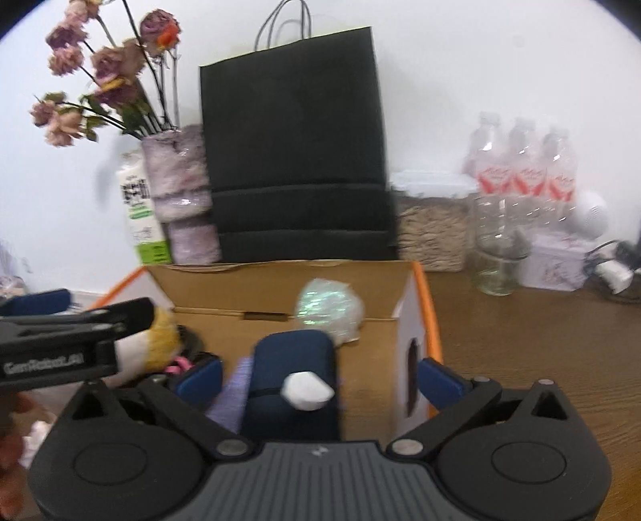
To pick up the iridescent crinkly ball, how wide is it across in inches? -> About 2.4 in.
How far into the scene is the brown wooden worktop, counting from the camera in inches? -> About 10.0 in.
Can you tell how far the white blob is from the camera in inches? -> About 7.3 in.
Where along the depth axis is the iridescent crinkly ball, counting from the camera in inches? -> About 9.9 in.
